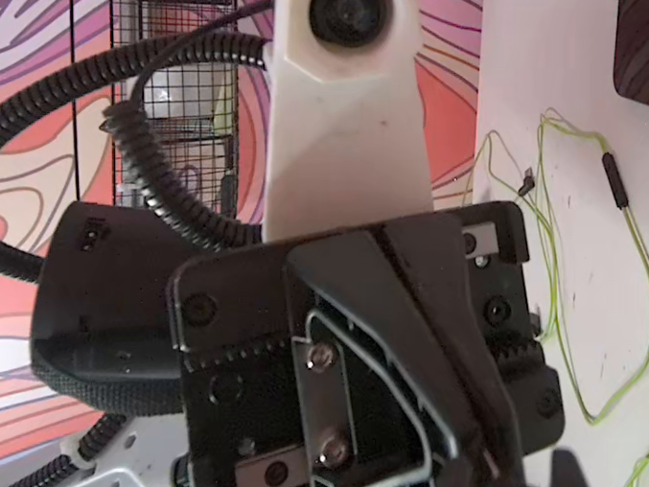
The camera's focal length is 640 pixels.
[request] The spot at (294, 270): less than 30 cm from camera?
[reply] yes
[request] please estimate depth for the spot at (511, 359)
[reply] approx. 19.5 cm
[request] How much further from the lens than the spot at (69, 355) is the spot at (446, 82)?
[reply] approx. 53.0 cm
[request] Quick one: depth of the spot at (472, 336)?
[reply] approx. 13.0 cm
[request] The spot at (34, 6) from the spot at (472, 336), distance?
[reply] approx. 72.7 cm
[request] What's the distance to the spot at (454, 46) from the camera position?
[reply] approx. 76.4 cm
[request] I need the actual distance from the spot at (294, 270) to the spot at (454, 46), not the on-screen one.
[reply] approx. 65.4 cm
[request] How far is the spot at (34, 6) from me, looking through this camera?
[reply] approx. 73.8 cm
